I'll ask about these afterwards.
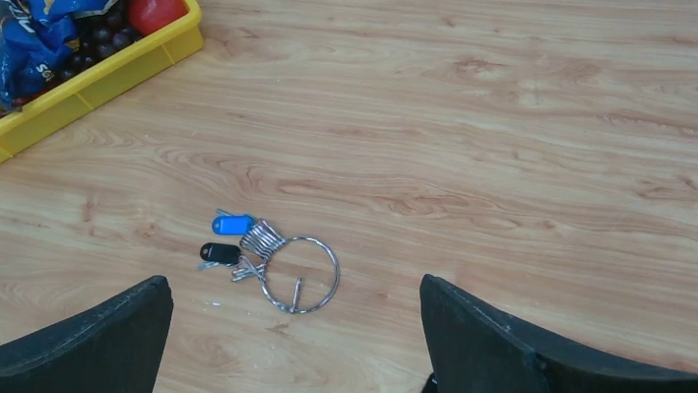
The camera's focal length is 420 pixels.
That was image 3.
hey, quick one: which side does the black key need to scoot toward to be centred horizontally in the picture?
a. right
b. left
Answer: a
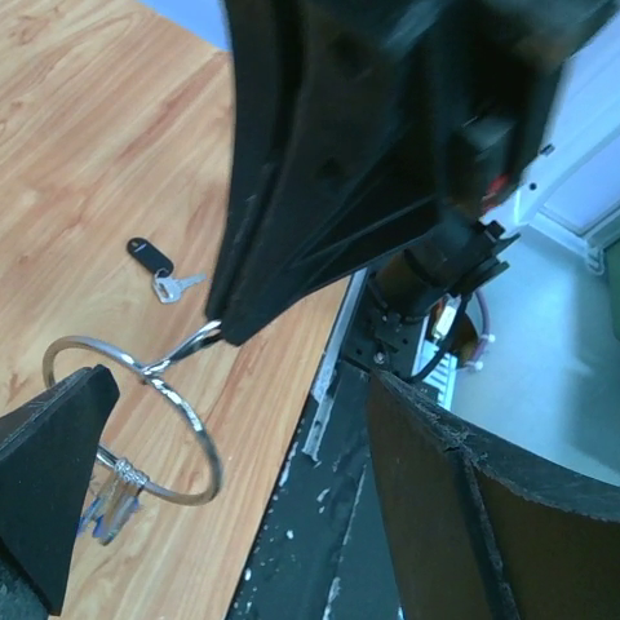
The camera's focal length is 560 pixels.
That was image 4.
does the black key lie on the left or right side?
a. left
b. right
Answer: a
